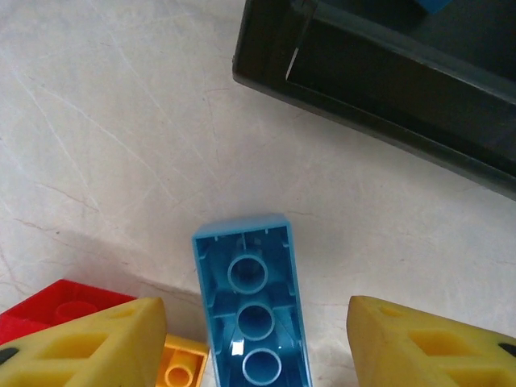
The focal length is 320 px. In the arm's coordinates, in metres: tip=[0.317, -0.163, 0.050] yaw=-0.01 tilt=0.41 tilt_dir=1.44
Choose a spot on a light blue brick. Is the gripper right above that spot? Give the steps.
Light blue brick: at (252, 310)
Where the gripper would land: (254, 301)
Offset right in the picture ≈ 0.000 m
Offset up in the picture ≈ -0.005 m
Picture right, in the arm's axes = (cos(yaw), sin(yaw)) = (cos(-0.01), sin(-0.01)) = (1.000, -0.010)
Picture up, in the arm's axes = (-sin(yaw), cos(yaw)) = (0.010, 1.000)
Move = offset right × picture right + offset up × picture up = 0.000 × (1.000, -0.010) + (-0.005) × (0.010, 1.000) = (0.000, -0.005) m
Target = tip + move = (0.317, -0.163) + (0.000, -0.005) = (0.317, -0.168) m
Distance to move = √(0.000² + (-0.005)²) = 0.005 m
Lined up (within 0.02 m)? 0.005 < 0.02, so yes
